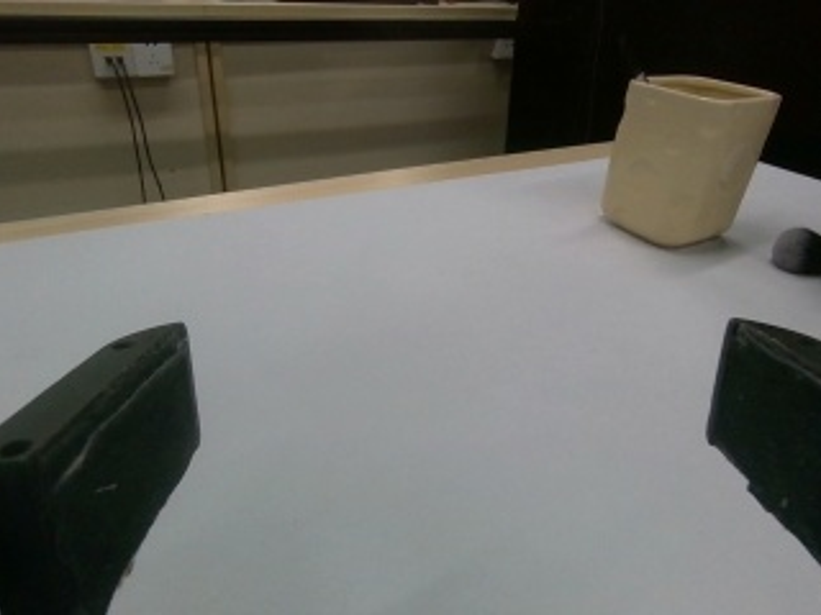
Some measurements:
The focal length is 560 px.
The estimated width of the cup is 9.8 centimeters.
The direct distance between the cup at [699, 121] and the socket at [147, 57] works out to 126.3 centimeters.
Of the cup and the socket at [147, 57], the more remote from the camera is the socket.
